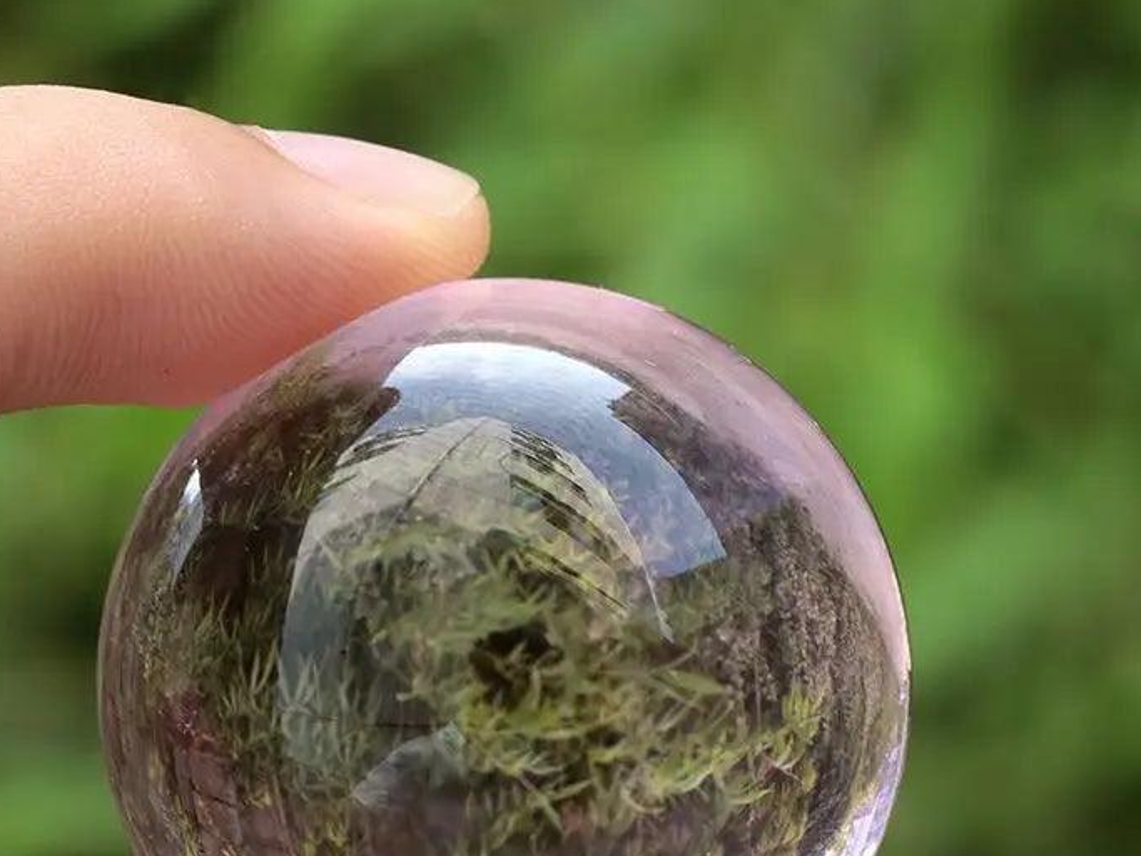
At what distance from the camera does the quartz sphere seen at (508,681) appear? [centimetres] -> 16.0 cm.
